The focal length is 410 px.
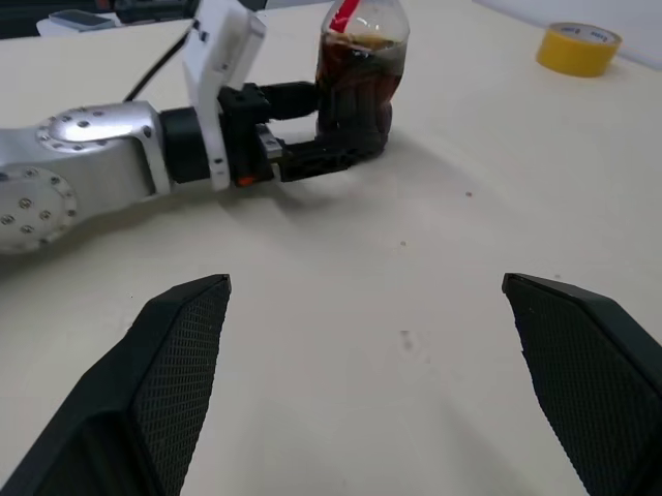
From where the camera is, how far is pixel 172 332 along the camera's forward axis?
6.9cm

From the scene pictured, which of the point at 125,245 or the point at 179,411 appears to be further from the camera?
the point at 125,245

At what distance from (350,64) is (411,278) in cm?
15.0

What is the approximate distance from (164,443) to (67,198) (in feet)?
0.700

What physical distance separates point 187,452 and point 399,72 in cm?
28.9

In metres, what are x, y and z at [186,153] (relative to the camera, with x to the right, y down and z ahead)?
(-0.087, -0.059, 0.253)

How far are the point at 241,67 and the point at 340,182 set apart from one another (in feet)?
0.395

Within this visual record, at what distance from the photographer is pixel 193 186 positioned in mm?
303

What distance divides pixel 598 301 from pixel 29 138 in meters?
0.275

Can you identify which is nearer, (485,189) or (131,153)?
(131,153)

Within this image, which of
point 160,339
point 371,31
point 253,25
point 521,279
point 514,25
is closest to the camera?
point 160,339

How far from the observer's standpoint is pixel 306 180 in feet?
1.033

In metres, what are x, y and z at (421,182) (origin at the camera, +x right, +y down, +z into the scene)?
(0.076, -0.052, 0.322)

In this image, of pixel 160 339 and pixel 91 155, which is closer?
pixel 160 339

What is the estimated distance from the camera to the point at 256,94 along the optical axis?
261 mm

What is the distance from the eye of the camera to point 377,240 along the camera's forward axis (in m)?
0.276

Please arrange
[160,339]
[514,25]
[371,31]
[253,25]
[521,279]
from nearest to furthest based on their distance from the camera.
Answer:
[160,339] → [521,279] → [253,25] → [371,31] → [514,25]

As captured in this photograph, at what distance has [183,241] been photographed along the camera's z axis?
0.267 meters

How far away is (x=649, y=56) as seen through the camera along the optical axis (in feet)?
1.693

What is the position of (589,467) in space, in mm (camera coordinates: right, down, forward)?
(46, 39, 70)

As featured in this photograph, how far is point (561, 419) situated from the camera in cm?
7.8

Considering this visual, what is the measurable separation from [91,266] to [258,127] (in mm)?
135

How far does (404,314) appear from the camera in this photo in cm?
23.5
